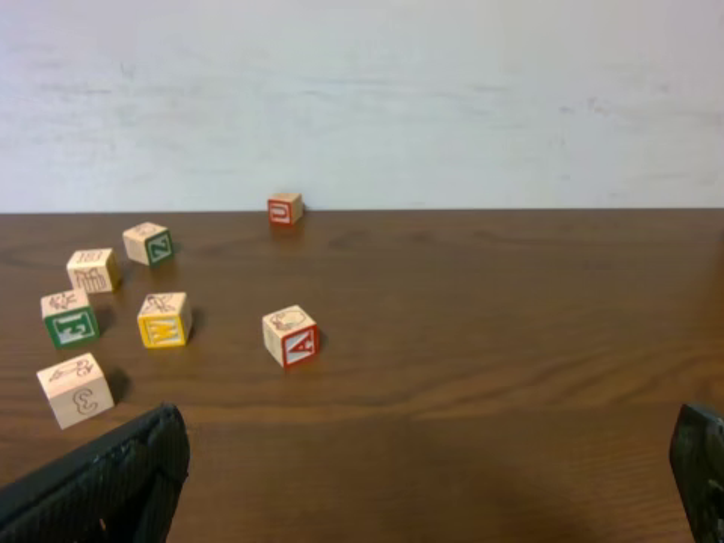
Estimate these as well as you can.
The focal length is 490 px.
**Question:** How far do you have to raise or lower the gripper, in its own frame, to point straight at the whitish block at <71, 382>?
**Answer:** 114 mm down.

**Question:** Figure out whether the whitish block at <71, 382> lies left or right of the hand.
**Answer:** Left.

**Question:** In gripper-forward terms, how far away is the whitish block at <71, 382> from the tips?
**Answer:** 167 mm.

